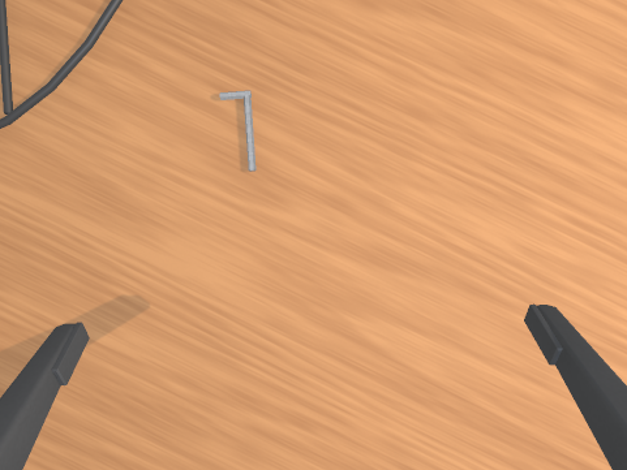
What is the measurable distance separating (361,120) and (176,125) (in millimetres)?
76

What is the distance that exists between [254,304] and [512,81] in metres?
0.137

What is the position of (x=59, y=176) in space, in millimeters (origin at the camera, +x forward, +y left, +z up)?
(186, 105, 24)

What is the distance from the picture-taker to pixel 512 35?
0.184 meters

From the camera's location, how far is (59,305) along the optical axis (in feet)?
0.602

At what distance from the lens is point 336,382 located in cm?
17.9

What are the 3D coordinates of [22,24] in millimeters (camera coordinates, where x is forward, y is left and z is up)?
(189, 120, 87)

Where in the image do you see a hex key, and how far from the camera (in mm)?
(248,123), 182 mm

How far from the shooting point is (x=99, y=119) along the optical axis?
0.186 meters

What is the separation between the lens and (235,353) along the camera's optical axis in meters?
0.181

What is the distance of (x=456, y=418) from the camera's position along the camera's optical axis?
0.178 m

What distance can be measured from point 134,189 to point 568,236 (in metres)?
0.177

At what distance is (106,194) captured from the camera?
185 mm

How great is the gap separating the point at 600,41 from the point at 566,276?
0.095 meters

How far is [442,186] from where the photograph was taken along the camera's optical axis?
0.596 feet
